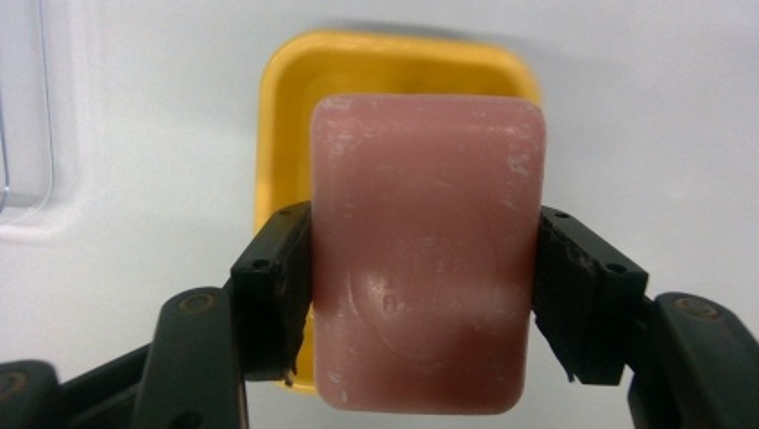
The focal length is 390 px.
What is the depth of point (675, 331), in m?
0.058
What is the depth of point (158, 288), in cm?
18.3
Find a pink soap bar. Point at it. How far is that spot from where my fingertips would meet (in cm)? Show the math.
Where the fingertips would meet: pixel (409, 236), depth ≈ 11.2 cm
Pink soap bar: pixel (428, 159), depth ≈ 7.9 cm
Ahead = object depth - fingertip depth = 7.9 - 11.2 = -3.3 cm
Right of the fingertips ≈ 0.1 cm
Down from the fingertips ≈ -1.8 cm
Total distance = √(ahead² + right² + down²) = √((-3.3)² + 0.1² + (-1.8)²) = 3.8 cm
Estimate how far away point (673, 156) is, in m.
0.166
